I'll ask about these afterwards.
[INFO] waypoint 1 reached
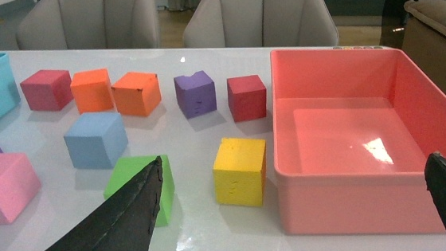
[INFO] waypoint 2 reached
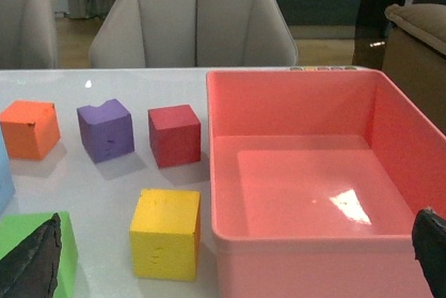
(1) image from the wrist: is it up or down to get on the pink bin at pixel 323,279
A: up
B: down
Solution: B
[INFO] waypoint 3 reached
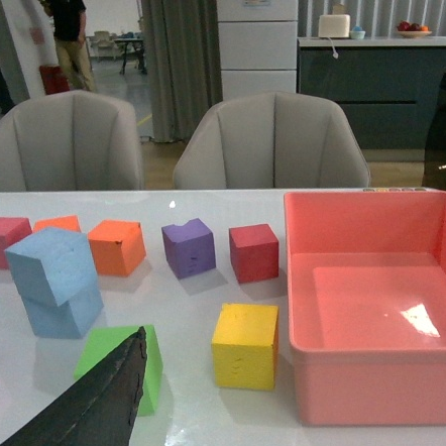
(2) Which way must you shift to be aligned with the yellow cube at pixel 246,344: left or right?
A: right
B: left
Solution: B
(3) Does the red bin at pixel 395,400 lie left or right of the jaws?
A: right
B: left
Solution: A
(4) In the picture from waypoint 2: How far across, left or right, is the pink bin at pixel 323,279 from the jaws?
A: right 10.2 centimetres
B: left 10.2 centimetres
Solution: A
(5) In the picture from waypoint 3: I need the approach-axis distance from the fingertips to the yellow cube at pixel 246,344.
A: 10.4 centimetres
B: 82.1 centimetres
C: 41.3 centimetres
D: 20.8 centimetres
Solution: D
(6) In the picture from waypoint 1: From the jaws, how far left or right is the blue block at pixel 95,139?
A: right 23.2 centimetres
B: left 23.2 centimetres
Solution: B
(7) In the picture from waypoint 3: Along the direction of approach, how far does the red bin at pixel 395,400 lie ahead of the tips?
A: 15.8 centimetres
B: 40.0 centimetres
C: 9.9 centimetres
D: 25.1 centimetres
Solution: A
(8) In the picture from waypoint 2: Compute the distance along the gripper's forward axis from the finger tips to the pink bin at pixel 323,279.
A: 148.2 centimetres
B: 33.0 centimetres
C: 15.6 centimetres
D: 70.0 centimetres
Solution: C
